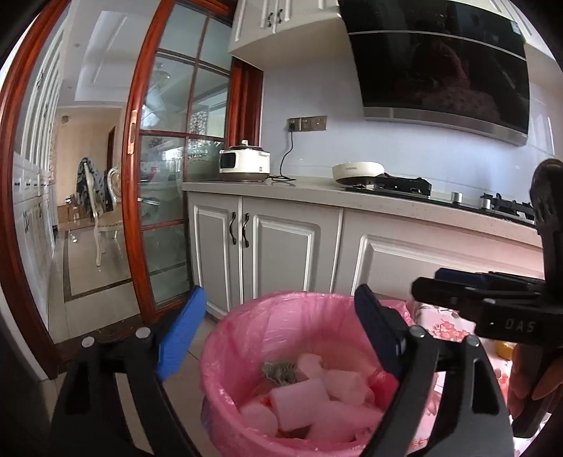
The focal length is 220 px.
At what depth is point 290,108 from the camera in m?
1.20

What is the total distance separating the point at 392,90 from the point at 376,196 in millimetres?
653

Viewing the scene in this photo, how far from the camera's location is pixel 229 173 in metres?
1.05

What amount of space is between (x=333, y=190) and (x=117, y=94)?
4682mm

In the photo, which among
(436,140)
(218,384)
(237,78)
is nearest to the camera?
(218,384)

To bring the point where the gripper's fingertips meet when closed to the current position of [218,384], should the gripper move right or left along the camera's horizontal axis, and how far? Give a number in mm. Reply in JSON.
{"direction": "left", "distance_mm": 52}

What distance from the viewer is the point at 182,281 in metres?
1.24

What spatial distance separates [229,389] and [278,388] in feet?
0.20

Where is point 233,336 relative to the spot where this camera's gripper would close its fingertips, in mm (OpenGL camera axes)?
(-55, -88, -99)

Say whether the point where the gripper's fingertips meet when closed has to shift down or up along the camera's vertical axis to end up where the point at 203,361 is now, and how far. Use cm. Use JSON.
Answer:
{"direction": "down", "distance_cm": 8.3}

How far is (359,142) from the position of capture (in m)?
1.02

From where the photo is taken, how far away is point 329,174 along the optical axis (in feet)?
3.78

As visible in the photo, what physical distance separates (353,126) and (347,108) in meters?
0.11

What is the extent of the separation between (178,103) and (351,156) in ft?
3.31

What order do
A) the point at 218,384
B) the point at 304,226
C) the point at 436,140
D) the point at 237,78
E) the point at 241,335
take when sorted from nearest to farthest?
the point at 218,384 < the point at 241,335 < the point at 304,226 < the point at 436,140 < the point at 237,78

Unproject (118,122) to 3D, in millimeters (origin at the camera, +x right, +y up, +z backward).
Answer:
(-3396, 2282, -3166)

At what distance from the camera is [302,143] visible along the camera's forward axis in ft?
3.96

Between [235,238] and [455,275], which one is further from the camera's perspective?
[235,238]

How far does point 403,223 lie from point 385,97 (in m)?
0.68

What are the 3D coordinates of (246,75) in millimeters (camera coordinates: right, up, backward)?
(-244, 1103, -1231)

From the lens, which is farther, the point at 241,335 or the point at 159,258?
the point at 159,258

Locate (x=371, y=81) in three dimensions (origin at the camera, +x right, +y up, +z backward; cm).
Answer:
(40.7, 68.0, -74.9)

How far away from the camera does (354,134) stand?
102.5 centimetres

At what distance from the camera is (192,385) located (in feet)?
2.31

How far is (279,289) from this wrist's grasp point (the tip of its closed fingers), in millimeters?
654

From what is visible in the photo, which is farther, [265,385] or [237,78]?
[237,78]

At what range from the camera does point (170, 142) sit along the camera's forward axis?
39.79 inches
